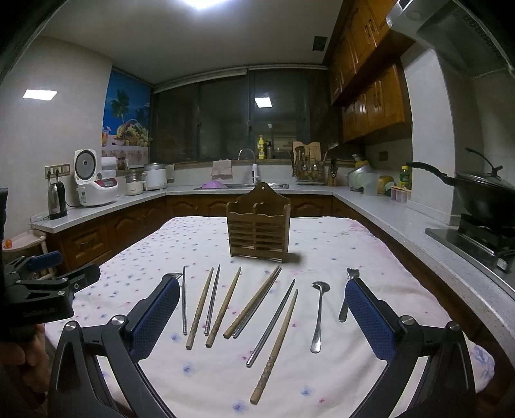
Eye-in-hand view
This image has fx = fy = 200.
- Can I get the width of the wooden utensil holder @ (258, 218)?
(A) 7.1 cm (B) 15.0 cm
- B
- I'd like to know which is nearer the camera: the wooden utensil holder @ (258, 218) or the fork @ (353, 273).
(A) the fork (B) the wooden utensil holder
- A
- Say the depth of the metal spoon @ (322, 286).
(A) 35.6 cm (B) 20.5 cm (C) 11.8 cm
- A
